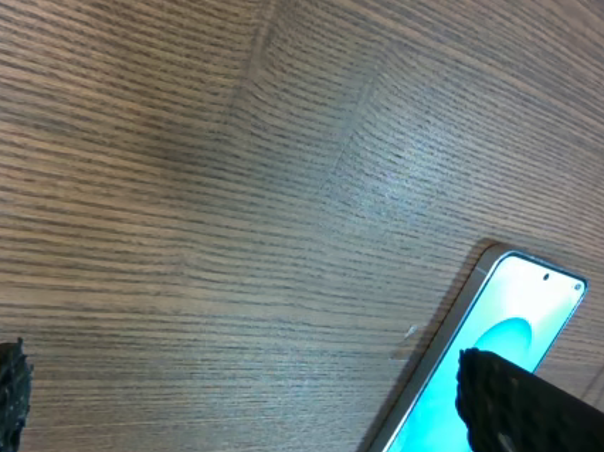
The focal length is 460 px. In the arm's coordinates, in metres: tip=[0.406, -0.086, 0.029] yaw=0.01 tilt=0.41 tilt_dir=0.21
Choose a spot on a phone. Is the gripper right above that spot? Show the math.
Phone: at (521, 296)
Going straight down, the gripper lands at: (189, 274)
Error right in the image ≈ 0.139 m
Error up in the image ≈ -0.036 m
Image right, in the arm's axes = (cos(yaw), sin(yaw)) = (cos(0.01), sin(0.01)) = (1.000, 0.010)
Image up, in the arm's axes = (-sin(yaw), cos(yaw)) = (-0.010, 1.000)
Move = error right × image right + error up × image up = 0.139 × (1.000, 0.010) + (-0.036) × (-0.010, 1.000) = (0.139, -0.035) m
Target = tip + move = (0.406, -0.086) + (0.139, -0.035) = (0.545, -0.121) m
Length of the move = √(0.139² + (-0.035)²) = 0.143 m
Lined up (within 0.02 m)? 0.143 ≥ 0.02, so no
